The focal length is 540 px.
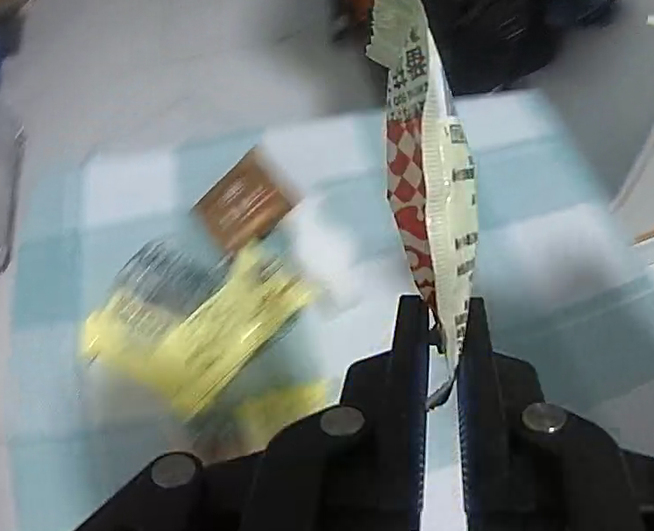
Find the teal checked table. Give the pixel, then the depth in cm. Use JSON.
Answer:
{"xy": [526, 201], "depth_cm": 37.4}

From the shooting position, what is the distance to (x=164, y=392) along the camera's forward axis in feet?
0.931

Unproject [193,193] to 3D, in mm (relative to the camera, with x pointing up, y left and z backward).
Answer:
(50, 98, -384)

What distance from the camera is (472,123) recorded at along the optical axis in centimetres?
41.6

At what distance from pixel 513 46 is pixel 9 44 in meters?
1.341

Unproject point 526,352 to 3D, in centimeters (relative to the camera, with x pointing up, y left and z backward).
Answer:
(-5.6, -12.0, -31.5)

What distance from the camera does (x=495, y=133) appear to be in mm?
410

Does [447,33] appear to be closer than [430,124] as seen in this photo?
No

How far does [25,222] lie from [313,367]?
24.9 cm

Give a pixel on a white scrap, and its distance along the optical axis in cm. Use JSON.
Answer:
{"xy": [329, 258], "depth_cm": 33.4}

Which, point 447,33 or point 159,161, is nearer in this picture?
point 159,161

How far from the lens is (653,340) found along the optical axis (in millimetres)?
309

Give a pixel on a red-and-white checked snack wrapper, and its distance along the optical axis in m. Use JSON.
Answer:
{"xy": [430, 192], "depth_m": 0.096}

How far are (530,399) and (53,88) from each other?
1302 millimetres

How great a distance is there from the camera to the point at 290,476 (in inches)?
2.82

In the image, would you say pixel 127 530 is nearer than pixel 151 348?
Yes

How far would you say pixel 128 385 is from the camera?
311 mm

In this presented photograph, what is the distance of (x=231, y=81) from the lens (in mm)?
1097

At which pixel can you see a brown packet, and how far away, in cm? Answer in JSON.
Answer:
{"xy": [250, 201], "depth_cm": 35.2}

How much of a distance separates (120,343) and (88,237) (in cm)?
10.0

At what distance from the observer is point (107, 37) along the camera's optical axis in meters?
1.208
